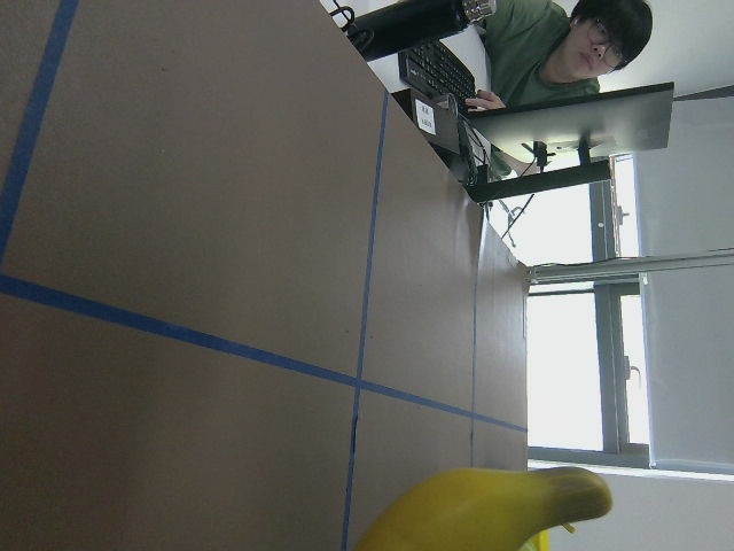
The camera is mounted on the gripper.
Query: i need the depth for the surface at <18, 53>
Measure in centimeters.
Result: 30.3 cm.
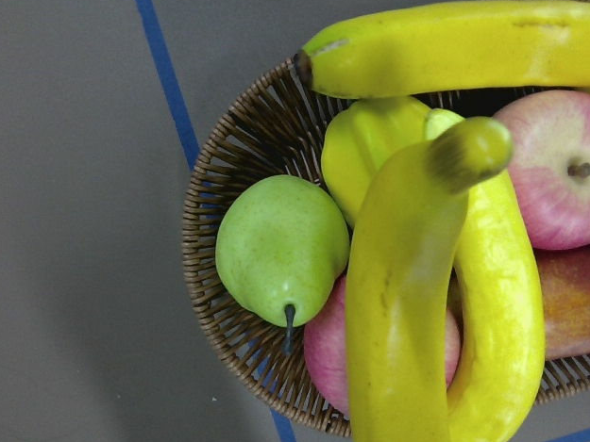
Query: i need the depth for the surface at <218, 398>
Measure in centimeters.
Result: 29.4 cm.
